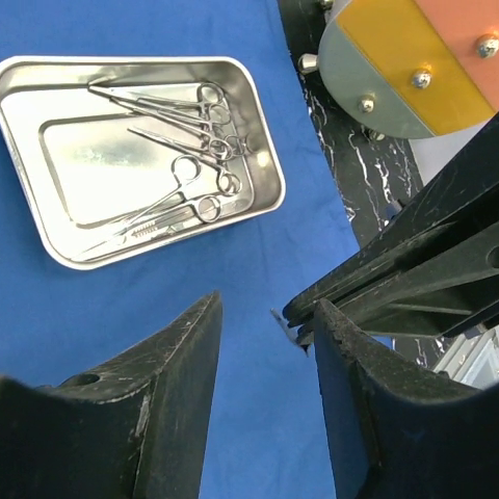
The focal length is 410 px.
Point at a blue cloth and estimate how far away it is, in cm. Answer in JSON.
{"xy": [31, 319], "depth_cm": 30.7}
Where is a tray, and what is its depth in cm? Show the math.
Location: (86, 172)
Endpoints: (111, 57), (171, 242)
Size in pixels = √((171 − 111)² + (242 − 57)²) = 194 px
True size ≈ 16.4 cm
Depth = focal length × true size / size in pixels = 410 × 16.4 / 194 = 34.7 cm
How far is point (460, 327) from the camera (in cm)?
19.0
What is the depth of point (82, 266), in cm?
29.5
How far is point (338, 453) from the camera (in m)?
0.085
